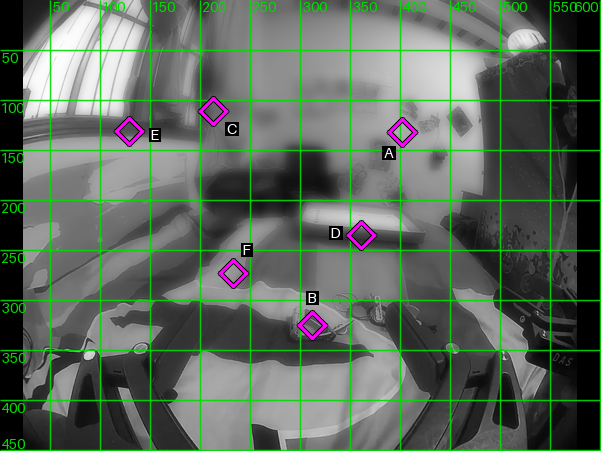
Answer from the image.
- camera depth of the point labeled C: 132.8 centimeters.
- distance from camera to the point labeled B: 32.6 centimeters.
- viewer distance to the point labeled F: 48.7 centimeters.
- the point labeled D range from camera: 51.3 centimeters.
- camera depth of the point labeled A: 205.5 centimeters.
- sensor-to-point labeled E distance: 65.2 centimeters.
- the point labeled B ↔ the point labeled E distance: 102.8 centimeters.
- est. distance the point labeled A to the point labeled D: 213.0 centimeters.
